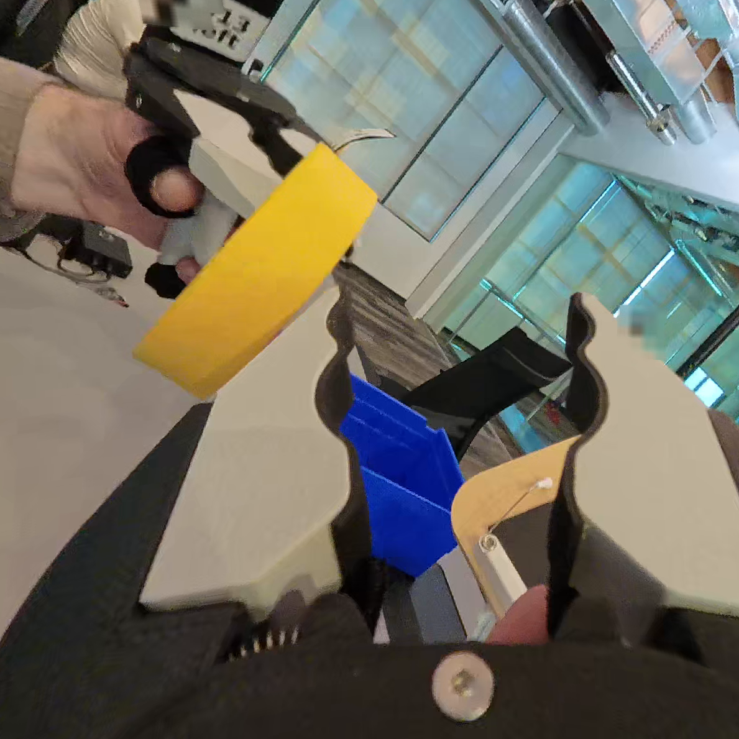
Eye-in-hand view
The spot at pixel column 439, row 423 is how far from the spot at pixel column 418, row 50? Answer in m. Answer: 4.379m
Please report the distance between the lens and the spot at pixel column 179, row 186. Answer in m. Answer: 0.224m
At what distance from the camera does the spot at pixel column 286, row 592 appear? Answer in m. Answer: 0.069m
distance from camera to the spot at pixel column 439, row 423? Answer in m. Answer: 1.601m
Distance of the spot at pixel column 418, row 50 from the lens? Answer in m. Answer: 4.575m
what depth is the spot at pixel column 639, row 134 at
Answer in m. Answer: 4.000m
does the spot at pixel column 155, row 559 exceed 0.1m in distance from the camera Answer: nope
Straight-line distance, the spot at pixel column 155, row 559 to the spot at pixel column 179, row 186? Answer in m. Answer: 0.188m
